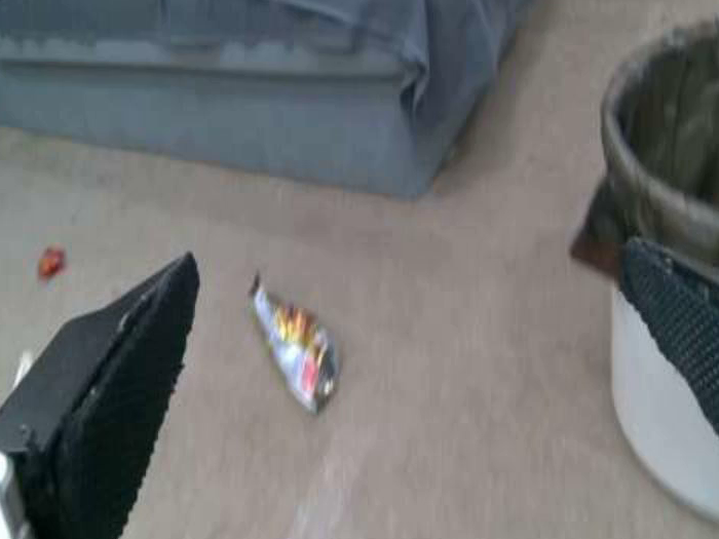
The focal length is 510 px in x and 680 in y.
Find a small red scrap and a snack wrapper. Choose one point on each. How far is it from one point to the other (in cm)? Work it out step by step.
Small red scrap: pixel (50, 263), depth: about 88.3 cm
Snack wrapper: pixel (298, 349), depth: about 64.1 cm
Offset across the image: about 47.5 cm
Depth offset = 88.3 - 64.1 = 24.2 cm
Total distance = sqrt(offset across the image^2 + depth offset^2) = sqrt(47.5^2 + 24.2^2) = 53.3 cm
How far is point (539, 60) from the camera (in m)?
1.083
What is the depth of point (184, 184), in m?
0.985
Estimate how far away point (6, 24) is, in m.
1.183
